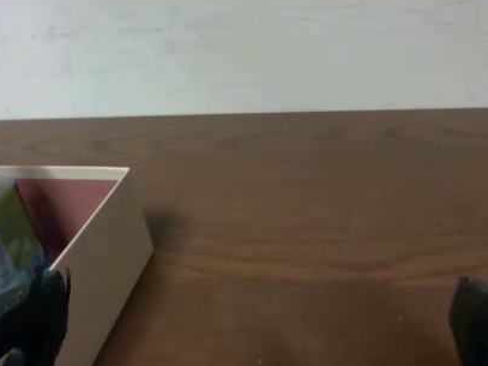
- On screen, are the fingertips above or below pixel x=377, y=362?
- Above.
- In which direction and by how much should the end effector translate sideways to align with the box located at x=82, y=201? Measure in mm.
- 155 mm left.
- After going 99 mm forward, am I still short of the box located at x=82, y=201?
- Yes.
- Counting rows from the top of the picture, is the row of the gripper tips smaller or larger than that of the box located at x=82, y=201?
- Larger.
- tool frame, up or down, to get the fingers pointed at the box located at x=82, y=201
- Down.
